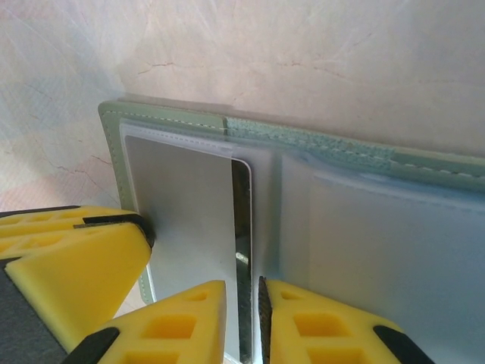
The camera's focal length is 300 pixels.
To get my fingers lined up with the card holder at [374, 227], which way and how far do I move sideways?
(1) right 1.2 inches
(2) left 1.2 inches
(1) right 1.2 inches
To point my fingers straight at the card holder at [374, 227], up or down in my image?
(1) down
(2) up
(2) up
